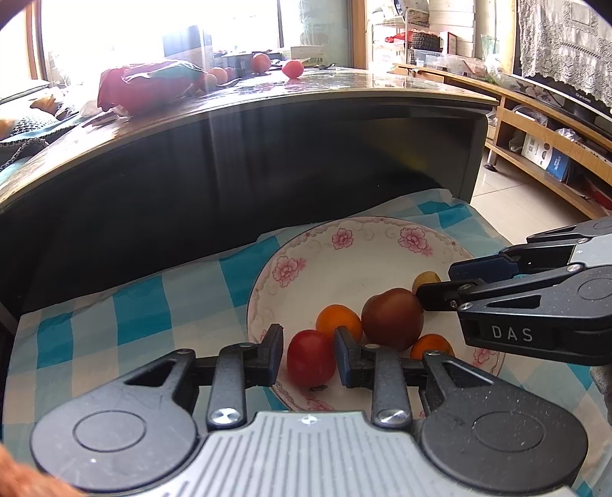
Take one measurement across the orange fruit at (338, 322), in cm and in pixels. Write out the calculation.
Physical size ≈ 2.8 cm
Opposite edges: (316, 320), (361, 324)
Size in the image = √((361 − 316)² + (324 − 320)²) = 45 px
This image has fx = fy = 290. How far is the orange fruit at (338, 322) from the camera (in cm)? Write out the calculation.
Distance from the camera = focal length × physical size / size in the image = 290 × 2.8 / 45 = 18.0 cm
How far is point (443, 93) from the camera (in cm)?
21.2
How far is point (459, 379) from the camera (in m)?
0.077
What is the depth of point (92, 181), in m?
0.160
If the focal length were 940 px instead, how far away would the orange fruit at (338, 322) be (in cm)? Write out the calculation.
Distance from the camera = focal length × physical size / size in the image = 940 × 2.8 / 45 = 58.5 cm
